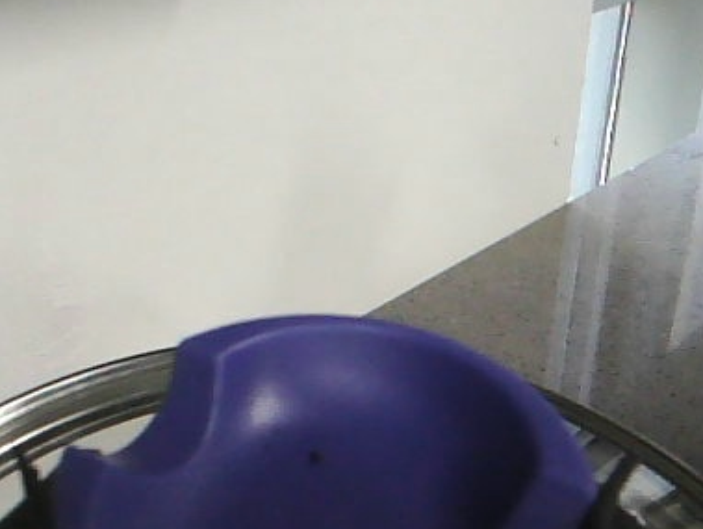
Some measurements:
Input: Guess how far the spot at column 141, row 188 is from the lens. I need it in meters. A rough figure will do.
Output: It's about 0.46 m away.
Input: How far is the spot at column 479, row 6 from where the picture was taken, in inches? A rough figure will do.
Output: About 24 in from the camera.
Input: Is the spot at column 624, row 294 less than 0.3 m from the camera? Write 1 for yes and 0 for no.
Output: 0
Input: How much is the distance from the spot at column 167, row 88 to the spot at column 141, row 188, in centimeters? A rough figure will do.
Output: Approximately 5 cm.
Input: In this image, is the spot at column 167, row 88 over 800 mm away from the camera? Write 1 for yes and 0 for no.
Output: 0
